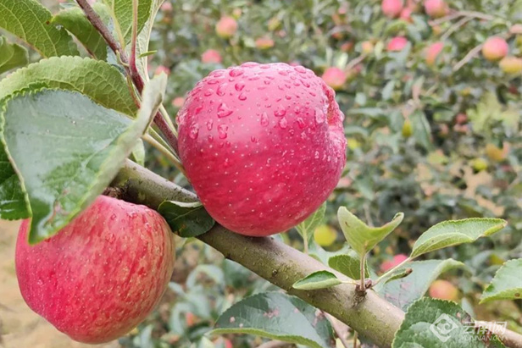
Does the width of the ripe red apple located at [262, 146] exceed 60 millimeters? Yes.
How long is the small new leaf located at [455, 234] in reality, in mm? Tell me briefly. About 47 millimeters, I think.
What's the distance to the small new leaf located at [455, 234] from the camera position, in mm? Tell me briefly. Close to 342 millimeters.
